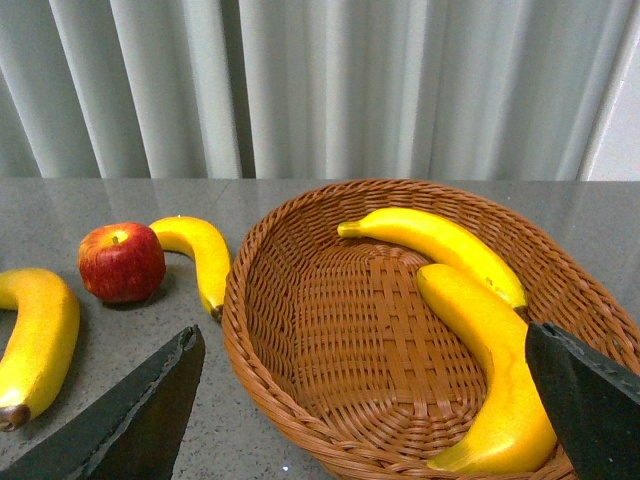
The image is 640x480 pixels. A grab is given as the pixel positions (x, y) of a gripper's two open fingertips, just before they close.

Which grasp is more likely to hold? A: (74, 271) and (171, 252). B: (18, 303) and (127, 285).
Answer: A

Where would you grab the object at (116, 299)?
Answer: [[74, 269], [171, 257]]

